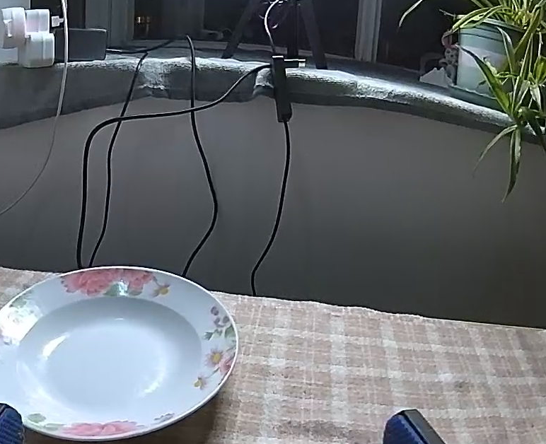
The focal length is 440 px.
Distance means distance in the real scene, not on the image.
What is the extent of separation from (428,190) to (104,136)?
38.0cm

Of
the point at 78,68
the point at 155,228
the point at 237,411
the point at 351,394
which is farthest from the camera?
the point at 155,228

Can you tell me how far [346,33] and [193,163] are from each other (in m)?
0.870

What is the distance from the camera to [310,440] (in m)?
0.248

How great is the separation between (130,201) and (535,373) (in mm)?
479

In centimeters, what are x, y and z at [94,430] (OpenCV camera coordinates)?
(-9.4, 11.1, 19.8)

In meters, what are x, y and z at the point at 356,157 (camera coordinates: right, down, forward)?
(0.093, -0.073, 0.476)

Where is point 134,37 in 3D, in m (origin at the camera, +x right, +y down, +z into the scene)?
(-0.385, -0.562, 1.168)

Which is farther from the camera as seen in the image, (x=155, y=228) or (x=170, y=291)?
(x=155, y=228)

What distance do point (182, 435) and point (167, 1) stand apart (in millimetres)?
1208

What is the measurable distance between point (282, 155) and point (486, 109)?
249 mm

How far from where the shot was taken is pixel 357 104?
0.448 meters

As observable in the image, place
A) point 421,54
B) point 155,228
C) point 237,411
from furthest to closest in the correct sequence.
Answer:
1. point 421,54
2. point 155,228
3. point 237,411

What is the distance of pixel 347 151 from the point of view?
47.5 cm

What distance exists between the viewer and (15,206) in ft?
1.669

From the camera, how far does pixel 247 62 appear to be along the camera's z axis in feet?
1.510

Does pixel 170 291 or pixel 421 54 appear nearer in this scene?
pixel 170 291

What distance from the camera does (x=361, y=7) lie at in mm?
1103

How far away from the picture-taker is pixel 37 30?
0.425 m

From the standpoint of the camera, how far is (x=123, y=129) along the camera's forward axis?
469 mm

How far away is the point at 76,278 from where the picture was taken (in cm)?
32.7

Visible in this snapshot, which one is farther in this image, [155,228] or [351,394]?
[155,228]

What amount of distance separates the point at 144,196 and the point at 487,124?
41.2 cm
